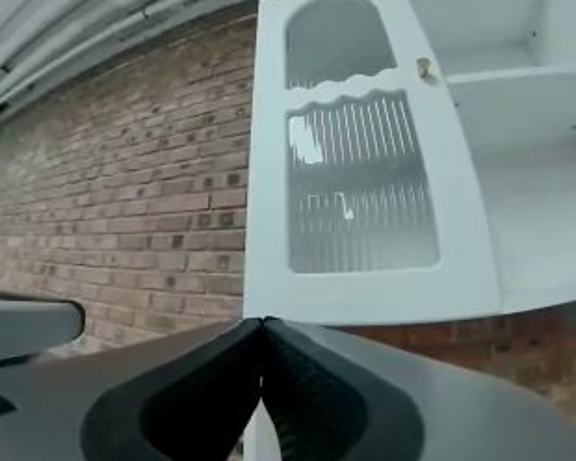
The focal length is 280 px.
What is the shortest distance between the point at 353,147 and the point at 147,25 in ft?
4.80

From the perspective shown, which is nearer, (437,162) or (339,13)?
(437,162)

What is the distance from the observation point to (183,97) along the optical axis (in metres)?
0.95

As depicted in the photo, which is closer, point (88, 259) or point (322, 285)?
point (322, 285)

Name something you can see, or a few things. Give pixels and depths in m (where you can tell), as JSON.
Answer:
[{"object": "ribbed glass pane", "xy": [352, 151]}, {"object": "white wall cabinet", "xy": [489, 253], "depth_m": 0.287}]

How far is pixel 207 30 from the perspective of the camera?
1.03 metres

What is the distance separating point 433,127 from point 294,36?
13.10 inches

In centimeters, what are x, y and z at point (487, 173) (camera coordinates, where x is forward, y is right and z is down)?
(53.2, 43.0, -10.6)

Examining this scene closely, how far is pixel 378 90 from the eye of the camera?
0.37 metres

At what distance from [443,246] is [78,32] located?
69.98 inches

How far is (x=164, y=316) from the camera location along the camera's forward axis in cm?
75.5

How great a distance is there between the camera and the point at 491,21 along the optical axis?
1.647 feet

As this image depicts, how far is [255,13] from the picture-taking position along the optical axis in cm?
96.7

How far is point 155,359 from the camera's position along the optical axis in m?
0.08

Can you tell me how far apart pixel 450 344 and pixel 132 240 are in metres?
0.92

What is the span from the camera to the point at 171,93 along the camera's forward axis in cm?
97.3

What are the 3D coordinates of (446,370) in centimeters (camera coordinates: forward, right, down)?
(7.5, 4.6, 4.2)
